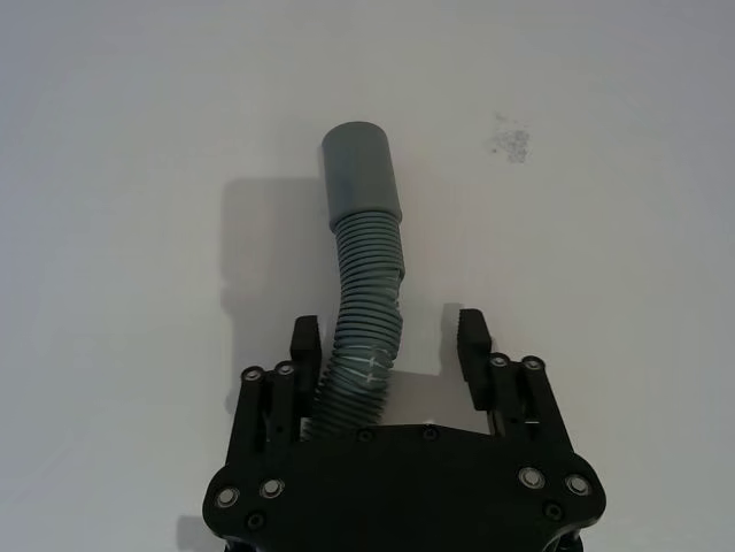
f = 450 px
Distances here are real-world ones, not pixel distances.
Could you work out the distance between pixel x=703, y=503 and pixel x=335, y=28?
24.6 centimetres
I want to know how far pixel x=712, y=186 is from the camera.
19.3 centimetres
What's the spatial distance between pixel x=712, y=186 and pixel x=481, y=238?
10.5 centimetres
dist pixel x=673, y=246 to pixel x=706, y=207?
2.5 centimetres
Which is nearer to the camera, would you say: pixel x=703, y=503 or pixel x=312, y=67?
Pixel x=703, y=503
